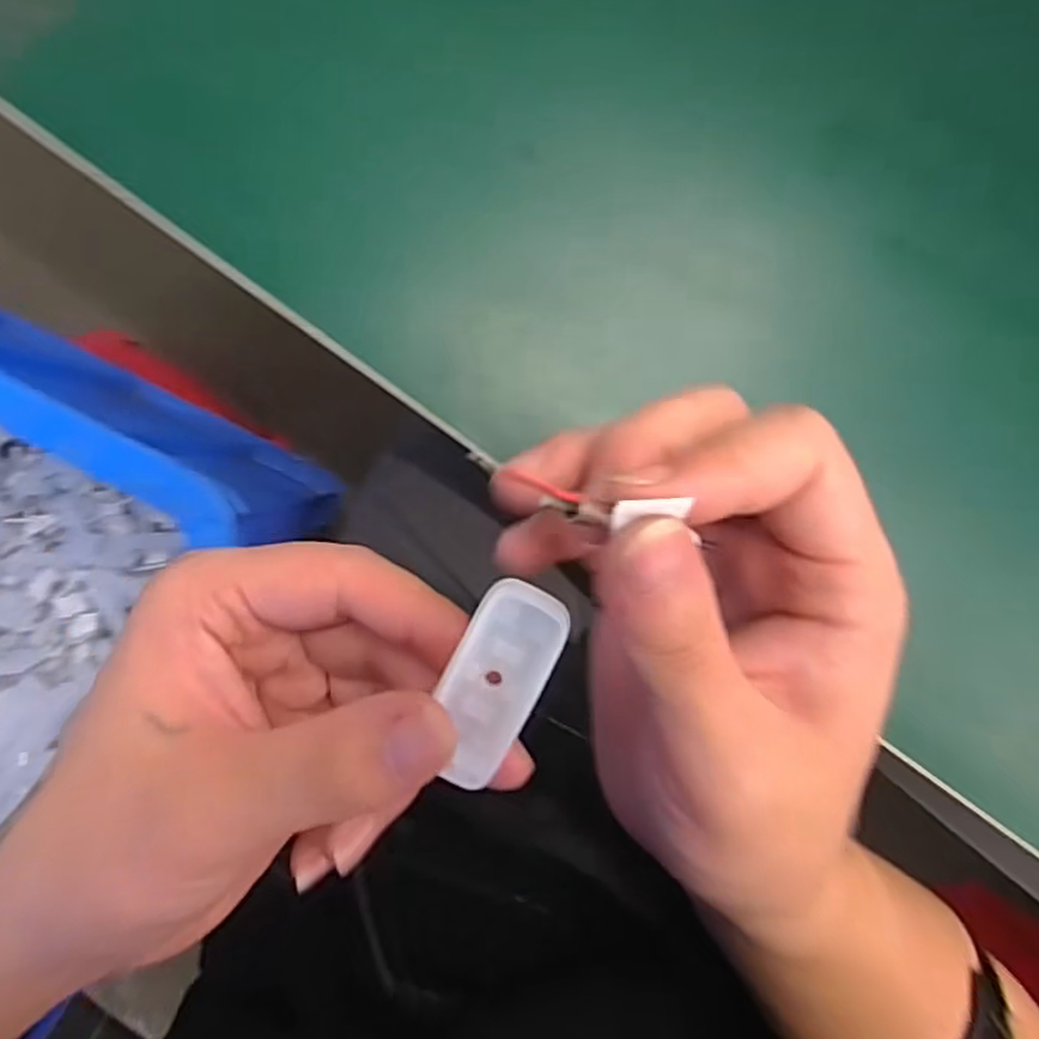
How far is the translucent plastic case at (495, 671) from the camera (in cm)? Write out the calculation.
Endpoints: (542, 590), (445, 780)
Physical size ≈ 4.5 cm
Size in the image = √((542 − 445)² + (780 − 590)²) = 213 px
Focal length ≈ 760 px
Distance from the camera = focal length × physical size / size in the image = 760 × 4.5 / 213 = 16.1 cm
